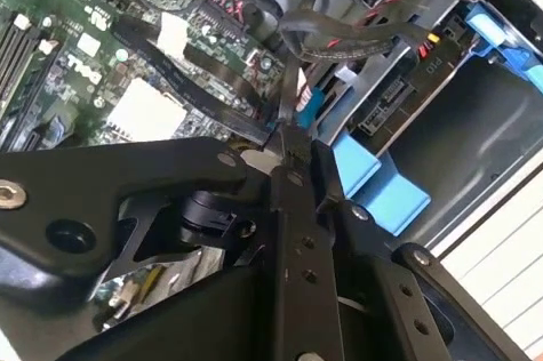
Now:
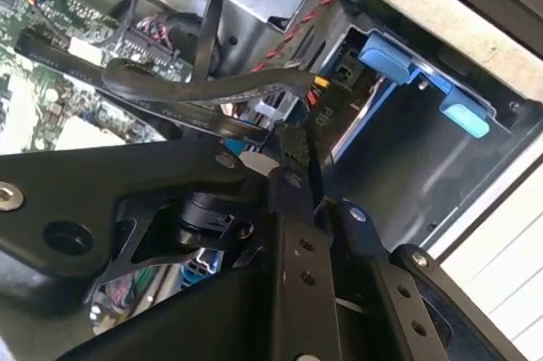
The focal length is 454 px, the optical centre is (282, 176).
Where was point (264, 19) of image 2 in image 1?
out of view
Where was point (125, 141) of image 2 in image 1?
[181, 106]
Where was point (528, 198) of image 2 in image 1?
[532, 194]
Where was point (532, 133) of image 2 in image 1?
out of view
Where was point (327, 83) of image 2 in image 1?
[438, 40]
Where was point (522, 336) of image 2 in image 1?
[513, 326]
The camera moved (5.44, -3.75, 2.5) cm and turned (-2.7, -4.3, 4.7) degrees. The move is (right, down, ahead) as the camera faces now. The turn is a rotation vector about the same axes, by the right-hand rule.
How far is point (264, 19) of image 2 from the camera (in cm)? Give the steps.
Match in image 1: out of view, so can't triangulate
Estimated depth ≈ 19.2 cm
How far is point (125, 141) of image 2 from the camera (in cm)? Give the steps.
Match in image 1: (181, 106)
Lens distortion: small
With the camera's turn undone = (181, 106) rotated by (2.7, 4.3, -4.7) degrees = (209, 92)
Disparity in x = 209 - 125 = 84 px
Pixels from centre = 209 - 282 = -73 px
Depth = (focal length × move right - pixels from centre × move ahead) / disparity = (454 × 5.44 - (-73) × 2.5) / 84 = (2469.76 - (-182.5)) / 84 = 2652.26 / 84 = 31.6 cm
